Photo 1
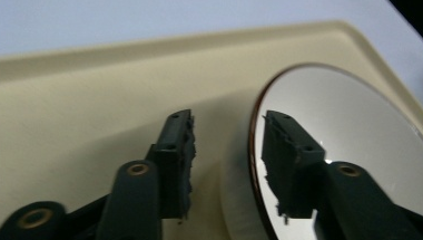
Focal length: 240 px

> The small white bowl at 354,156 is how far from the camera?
17.8 centimetres
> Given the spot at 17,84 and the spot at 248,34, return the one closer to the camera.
the spot at 17,84
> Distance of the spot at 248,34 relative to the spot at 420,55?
33.8 centimetres
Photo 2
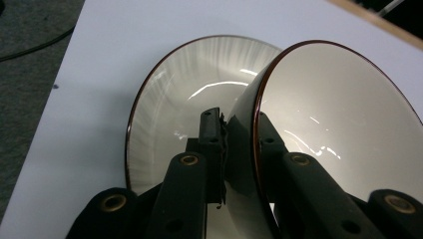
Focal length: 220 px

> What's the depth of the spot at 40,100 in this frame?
67.4 centimetres
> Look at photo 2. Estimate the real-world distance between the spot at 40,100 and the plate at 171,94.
74.4 centimetres
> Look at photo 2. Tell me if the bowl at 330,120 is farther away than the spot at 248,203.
yes
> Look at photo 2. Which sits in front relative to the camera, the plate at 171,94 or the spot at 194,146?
the spot at 194,146
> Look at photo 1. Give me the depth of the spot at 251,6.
24.1 centimetres
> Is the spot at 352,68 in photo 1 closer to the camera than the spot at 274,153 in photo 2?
no
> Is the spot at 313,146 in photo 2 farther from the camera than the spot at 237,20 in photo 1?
no
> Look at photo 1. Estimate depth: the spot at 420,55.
37.7 centimetres
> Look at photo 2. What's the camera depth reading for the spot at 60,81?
12.6 centimetres
